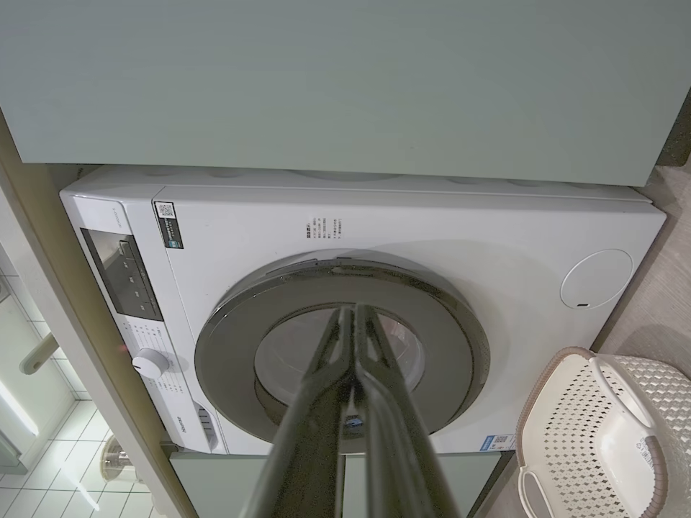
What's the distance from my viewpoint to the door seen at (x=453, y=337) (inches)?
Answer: ~20.9 inches
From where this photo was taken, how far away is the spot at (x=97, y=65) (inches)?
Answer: ~14.5 inches
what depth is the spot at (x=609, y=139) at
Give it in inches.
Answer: ~16.3 inches
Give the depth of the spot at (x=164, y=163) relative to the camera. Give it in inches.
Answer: ~16.8 inches
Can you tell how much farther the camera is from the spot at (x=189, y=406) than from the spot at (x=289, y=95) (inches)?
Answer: ~12.5 inches
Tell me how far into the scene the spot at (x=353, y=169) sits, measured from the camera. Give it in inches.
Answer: ~16.7 inches
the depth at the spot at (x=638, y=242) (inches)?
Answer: ~19.4 inches
